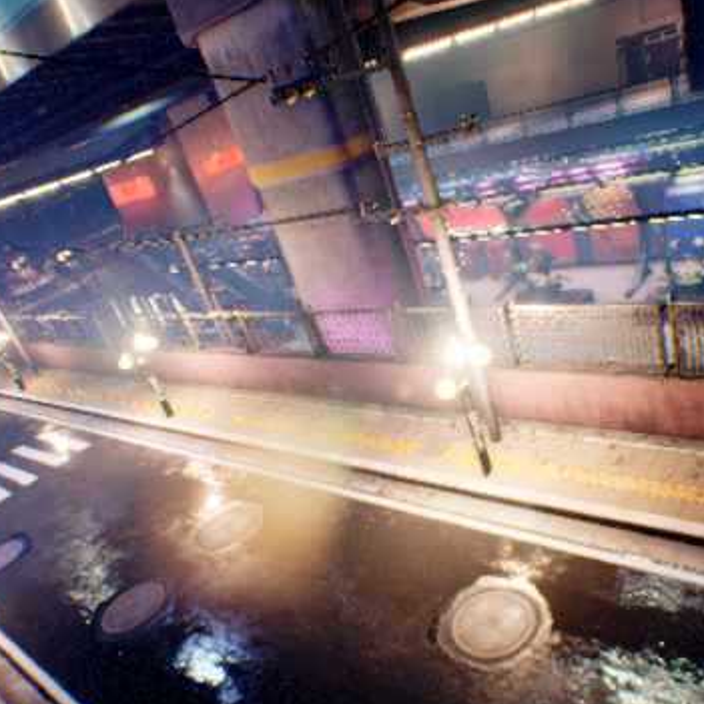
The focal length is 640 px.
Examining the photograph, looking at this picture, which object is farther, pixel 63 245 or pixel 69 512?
pixel 63 245

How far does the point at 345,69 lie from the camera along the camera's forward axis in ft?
43.6

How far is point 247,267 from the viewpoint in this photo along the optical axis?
4788cm

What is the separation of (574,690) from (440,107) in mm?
61810

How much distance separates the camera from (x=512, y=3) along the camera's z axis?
19137 millimetres

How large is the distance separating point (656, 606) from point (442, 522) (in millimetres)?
3487

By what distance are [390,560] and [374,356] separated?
4750 mm

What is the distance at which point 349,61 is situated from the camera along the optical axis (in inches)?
520

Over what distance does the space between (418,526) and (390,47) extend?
271 inches

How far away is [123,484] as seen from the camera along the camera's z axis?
15.0 metres

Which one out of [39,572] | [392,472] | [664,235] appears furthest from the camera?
[664,235]

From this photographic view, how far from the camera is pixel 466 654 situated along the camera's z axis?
24.3ft

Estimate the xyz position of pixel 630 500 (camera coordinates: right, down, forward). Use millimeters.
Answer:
(3878, 2080, 8549)

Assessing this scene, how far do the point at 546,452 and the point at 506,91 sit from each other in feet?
168

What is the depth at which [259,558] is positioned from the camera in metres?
10.6

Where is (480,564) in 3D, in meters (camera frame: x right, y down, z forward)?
(1.81, 3.01, 8.71)

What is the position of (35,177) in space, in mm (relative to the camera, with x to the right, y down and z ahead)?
(-18284, -9917, 39458)

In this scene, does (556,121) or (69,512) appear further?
(556,121)

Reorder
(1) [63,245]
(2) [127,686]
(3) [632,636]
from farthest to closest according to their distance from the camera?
1. (1) [63,245]
2. (2) [127,686]
3. (3) [632,636]

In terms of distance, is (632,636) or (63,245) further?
(63,245)

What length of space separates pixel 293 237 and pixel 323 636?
31.8ft

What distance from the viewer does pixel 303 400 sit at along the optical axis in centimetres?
1536

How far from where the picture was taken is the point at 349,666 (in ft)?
25.7
